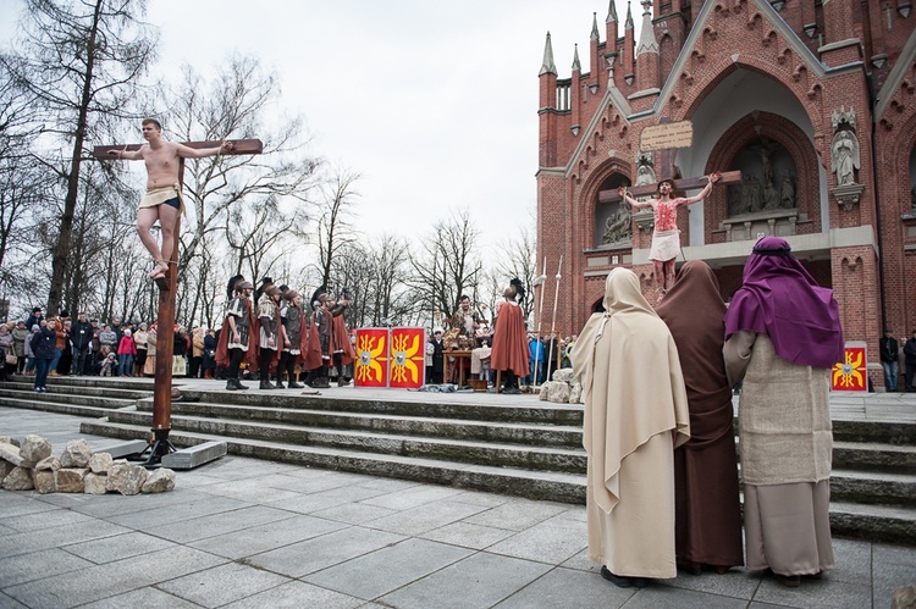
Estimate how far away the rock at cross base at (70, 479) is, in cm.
572.3
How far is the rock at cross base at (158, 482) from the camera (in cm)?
582.8
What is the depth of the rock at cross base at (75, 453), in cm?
590.6
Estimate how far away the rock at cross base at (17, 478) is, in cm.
579.7
